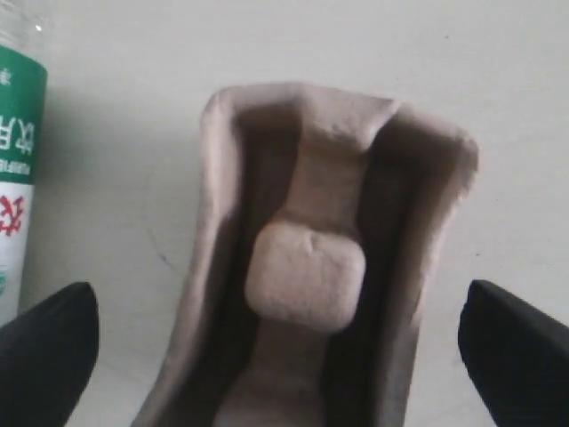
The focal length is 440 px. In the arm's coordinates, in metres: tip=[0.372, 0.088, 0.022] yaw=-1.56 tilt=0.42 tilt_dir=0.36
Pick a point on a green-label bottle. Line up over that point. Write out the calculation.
Green-label bottle: pixel (18, 151)
Spot straight below the gripper: (281, 312)
Error right in the picture ≈ -0.077 m
Error up in the picture ≈ 0.044 m
Picture right, in the arm's axes = (cos(yaw), sin(yaw)) = (cos(-1.56), sin(-1.56)) = (0.011, -1.000)
Picture up, in the arm's axes = (-sin(yaw), cos(yaw)) = (1.000, 0.011)
Move = error right × picture right + error up × picture up = -0.077 × (0.011, -1.000) + 0.044 × (1.000, 0.011) = (0.043, 0.077) m
Target = tip + move = (0.372, 0.088) + (0.043, 0.077) = (0.415, 0.165) m
Length of the move = √(0.043² + 0.077²) = 0.088 m
Lined up before the move (within 0.02 m)? 0.088 ≥ 0.02, so no
